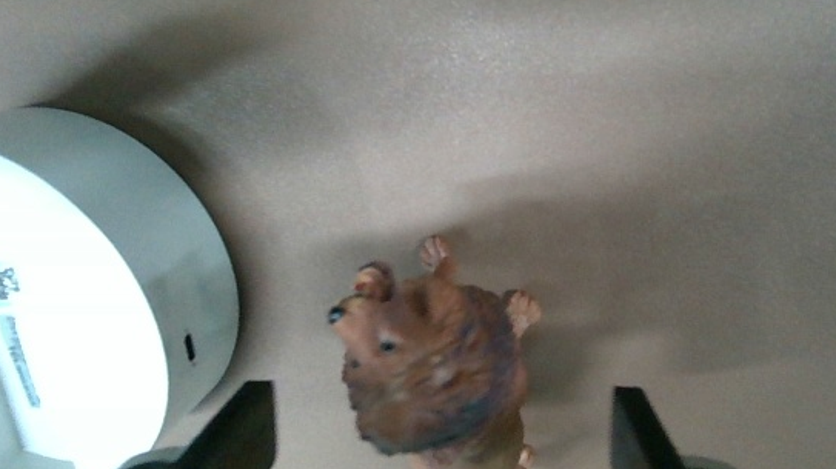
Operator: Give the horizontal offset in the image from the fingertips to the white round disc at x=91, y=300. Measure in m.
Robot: 0.095 m left.
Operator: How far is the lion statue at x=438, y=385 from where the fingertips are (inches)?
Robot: 2.6 in.
